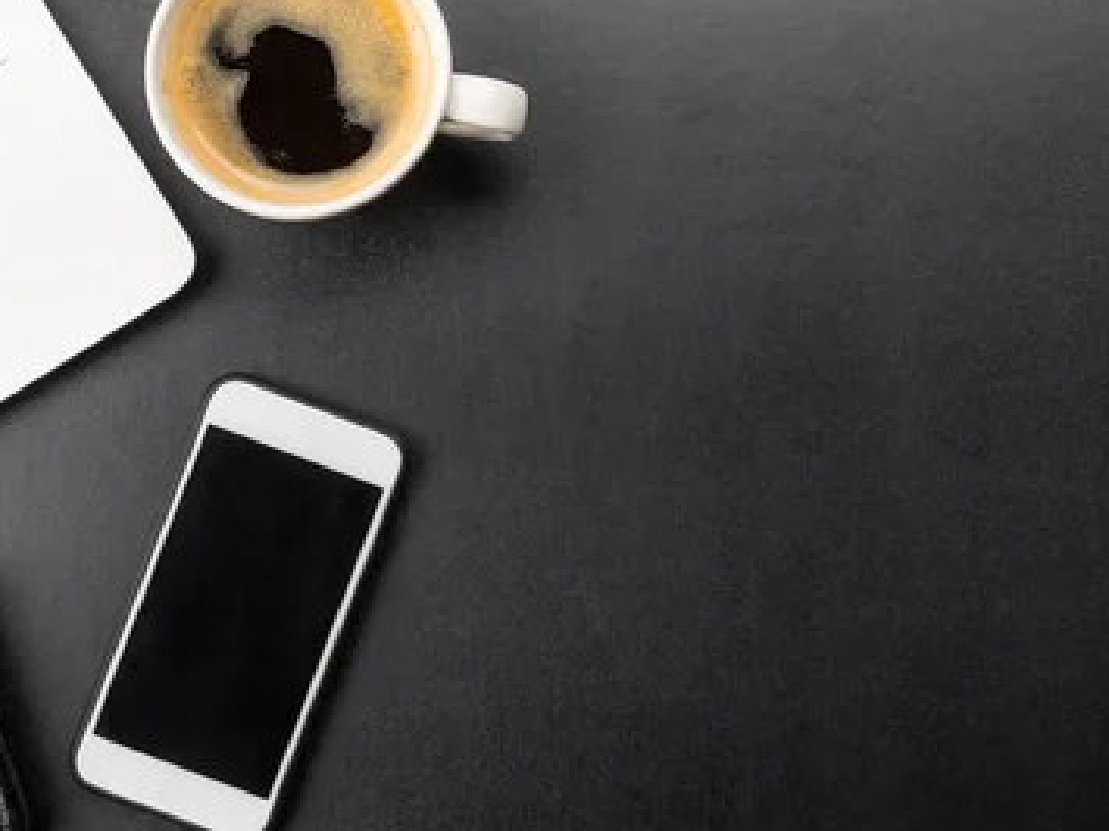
At what distance from the camera does the white coffee mug appear in cm?
Answer: Roughly 79.1 cm
Distance, the white coffee mug seen at x=445, y=85 to the white smartphone seen at x=238, y=610 in cm?
Answer: Roughly 18.6 cm
Find the distance between the white smartphone and the camera. Measure in cm.
Answer: Roughly 84.9 cm
